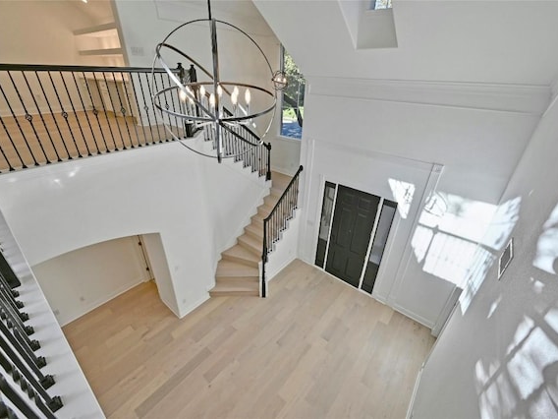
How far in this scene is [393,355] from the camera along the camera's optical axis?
422 centimetres

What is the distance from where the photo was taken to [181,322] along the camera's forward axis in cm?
484

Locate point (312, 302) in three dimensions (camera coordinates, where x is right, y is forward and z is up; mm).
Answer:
(680, 5173, -1870)

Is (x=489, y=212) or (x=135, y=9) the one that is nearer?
(x=489, y=212)

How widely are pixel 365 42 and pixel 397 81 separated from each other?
724mm

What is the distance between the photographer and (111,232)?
143 inches

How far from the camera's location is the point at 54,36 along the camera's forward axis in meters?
5.31

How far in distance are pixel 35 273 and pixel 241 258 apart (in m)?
3.59

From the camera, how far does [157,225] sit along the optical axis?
4.10m

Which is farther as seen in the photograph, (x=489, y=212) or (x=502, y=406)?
(x=489, y=212)

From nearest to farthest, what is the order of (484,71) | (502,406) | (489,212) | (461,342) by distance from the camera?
1. (502,406)
2. (461,342)
3. (484,71)
4. (489,212)

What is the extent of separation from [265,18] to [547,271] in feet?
13.6

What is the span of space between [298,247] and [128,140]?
4.11 meters

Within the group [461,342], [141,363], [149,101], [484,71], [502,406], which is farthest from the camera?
[149,101]

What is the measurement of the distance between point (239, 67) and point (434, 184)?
5185mm

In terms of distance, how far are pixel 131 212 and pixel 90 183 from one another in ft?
2.12

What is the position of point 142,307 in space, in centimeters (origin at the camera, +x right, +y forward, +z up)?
(-275, 520, -197)

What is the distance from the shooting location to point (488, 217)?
139 inches

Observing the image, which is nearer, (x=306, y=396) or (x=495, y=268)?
(x=495, y=268)

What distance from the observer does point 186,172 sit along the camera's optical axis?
423cm

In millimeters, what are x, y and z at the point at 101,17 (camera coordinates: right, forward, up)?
(-3742, 5436, 4049)

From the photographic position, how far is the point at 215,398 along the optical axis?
12.0ft

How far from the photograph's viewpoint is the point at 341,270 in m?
5.62
